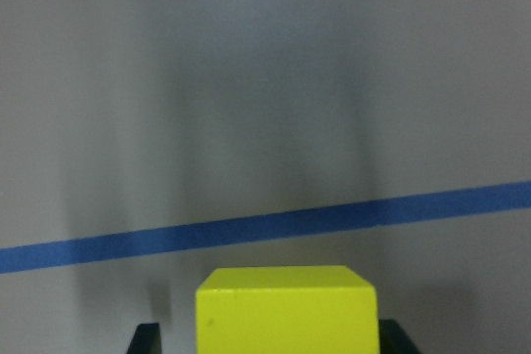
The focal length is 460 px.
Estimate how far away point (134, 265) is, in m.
0.19
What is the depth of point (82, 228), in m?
0.19
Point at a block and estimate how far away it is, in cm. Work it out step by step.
Location: (287, 334)
Opposite edges: (197, 338), (377, 338)
Apparent size = 377 - 197 = 180 px
Real size ≈ 5.2 cm
Distance = focal length × real size / apparent size = 460 × 5.2 / 180 = 13.3 cm
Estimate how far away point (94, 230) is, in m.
0.19
